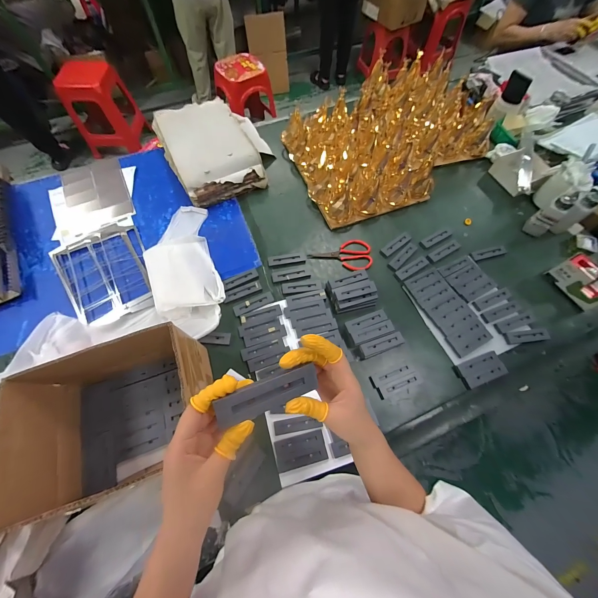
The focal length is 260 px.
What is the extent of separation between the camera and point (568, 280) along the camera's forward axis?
2.248 ft

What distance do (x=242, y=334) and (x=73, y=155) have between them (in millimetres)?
2225

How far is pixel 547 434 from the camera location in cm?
121.9

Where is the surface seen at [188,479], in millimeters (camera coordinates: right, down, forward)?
(-98, 160, 231)

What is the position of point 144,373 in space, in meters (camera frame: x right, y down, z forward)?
(-0.364, 0.175, 0.616)

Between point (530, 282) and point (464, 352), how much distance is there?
300mm

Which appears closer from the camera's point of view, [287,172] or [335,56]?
[287,172]

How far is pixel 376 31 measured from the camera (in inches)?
74.33

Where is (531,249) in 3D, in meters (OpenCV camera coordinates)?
(0.696, -0.147, 0.783)

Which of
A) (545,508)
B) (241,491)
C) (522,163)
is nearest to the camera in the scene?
(241,491)

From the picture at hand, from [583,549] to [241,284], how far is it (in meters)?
1.785

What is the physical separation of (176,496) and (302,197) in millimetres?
833

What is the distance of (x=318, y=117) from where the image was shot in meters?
0.915

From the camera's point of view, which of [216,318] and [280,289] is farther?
[280,289]

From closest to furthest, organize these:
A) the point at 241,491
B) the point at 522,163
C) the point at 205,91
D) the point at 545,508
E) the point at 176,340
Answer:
1. the point at 176,340
2. the point at 241,491
3. the point at 522,163
4. the point at 545,508
5. the point at 205,91

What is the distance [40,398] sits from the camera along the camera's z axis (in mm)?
494

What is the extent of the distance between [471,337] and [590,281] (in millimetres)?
329

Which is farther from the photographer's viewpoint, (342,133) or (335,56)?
(335,56)

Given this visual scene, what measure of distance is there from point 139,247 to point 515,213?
45.27 inches

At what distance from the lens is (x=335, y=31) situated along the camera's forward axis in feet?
6.348

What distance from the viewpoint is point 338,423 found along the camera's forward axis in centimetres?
28.8

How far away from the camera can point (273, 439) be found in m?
0.576

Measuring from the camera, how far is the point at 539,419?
122.4 centimetres
